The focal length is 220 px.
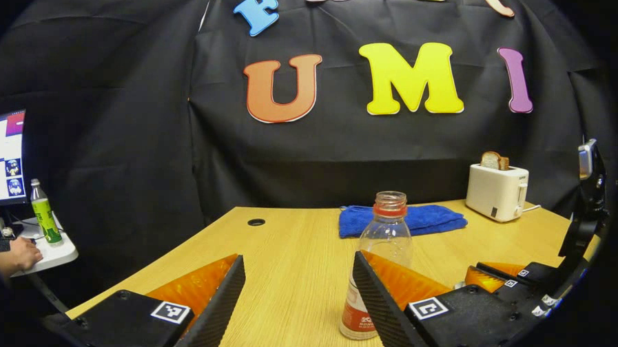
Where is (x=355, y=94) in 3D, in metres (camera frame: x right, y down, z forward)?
(0.136, -0.258, 0.592)

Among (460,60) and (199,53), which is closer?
(460,60)

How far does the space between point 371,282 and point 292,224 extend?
0.45 metres

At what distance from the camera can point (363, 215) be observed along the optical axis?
0.52 meters

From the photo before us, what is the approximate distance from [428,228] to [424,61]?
0.54 metres

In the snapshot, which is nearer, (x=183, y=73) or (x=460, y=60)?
(x=460, y=60)

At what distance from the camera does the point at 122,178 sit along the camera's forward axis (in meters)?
0.46

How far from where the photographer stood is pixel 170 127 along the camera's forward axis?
60.9cm

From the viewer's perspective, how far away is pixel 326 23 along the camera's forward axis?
0.58 meters

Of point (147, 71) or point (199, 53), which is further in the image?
point (199, 53)

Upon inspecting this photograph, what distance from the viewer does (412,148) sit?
574 mm

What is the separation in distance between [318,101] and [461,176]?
517mm

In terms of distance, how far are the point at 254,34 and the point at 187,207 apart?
0.76 meters

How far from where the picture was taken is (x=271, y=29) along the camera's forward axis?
0.62 m

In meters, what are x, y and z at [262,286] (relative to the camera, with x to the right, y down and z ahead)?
(-0.068, 0.194, 0.285)

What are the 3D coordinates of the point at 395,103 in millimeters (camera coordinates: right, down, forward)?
(249, -225, 569)

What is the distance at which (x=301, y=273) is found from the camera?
1.055ft

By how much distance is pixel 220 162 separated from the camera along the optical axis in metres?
0.71

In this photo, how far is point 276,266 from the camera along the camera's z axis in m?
0.35

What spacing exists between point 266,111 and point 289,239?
1.435 ft

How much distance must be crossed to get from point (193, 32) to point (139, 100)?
43.7 centimetres
